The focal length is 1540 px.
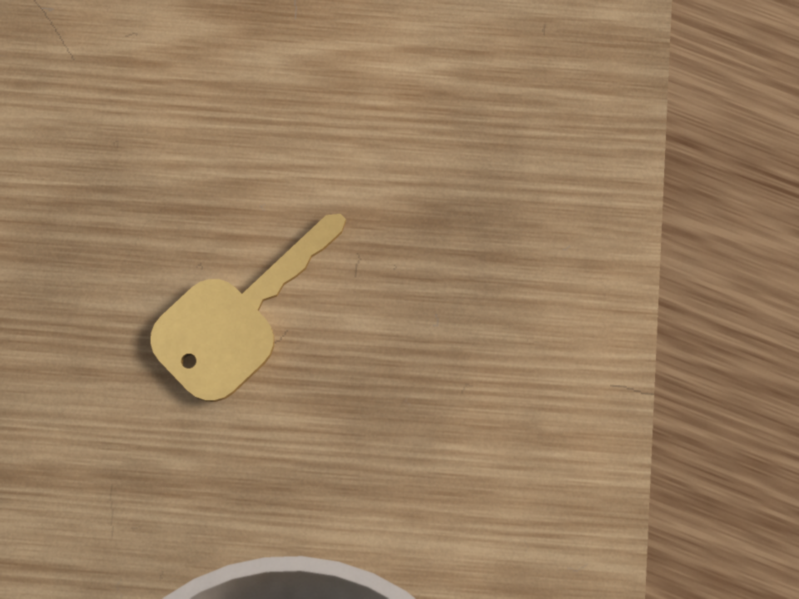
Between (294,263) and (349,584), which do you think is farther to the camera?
(294,263)

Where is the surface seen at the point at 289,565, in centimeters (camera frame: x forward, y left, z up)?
(32.2, 2.3, -5.5)

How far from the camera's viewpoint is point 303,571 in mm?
322

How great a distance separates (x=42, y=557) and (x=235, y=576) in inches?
3.74

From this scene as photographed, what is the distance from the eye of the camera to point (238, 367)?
0.401m

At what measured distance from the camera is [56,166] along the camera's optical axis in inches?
16.31

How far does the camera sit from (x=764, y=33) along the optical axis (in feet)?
1.388

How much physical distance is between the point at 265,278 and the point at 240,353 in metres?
0.021

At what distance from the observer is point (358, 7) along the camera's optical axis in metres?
0.423

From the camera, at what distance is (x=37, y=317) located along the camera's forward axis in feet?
1.336

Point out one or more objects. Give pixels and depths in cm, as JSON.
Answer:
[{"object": "key", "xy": [230, 322], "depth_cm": 40.3}]

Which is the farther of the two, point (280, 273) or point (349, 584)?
point (280, 273)

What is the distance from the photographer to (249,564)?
0.322 metres

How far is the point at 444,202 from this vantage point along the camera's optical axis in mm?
413

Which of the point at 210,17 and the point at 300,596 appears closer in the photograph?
the point at 300,596

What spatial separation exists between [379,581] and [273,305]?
10.8 centimetres

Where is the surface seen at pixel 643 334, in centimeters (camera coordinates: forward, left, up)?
(40.7, -6.5, -0.9)

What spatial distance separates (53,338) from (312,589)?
11.1cm
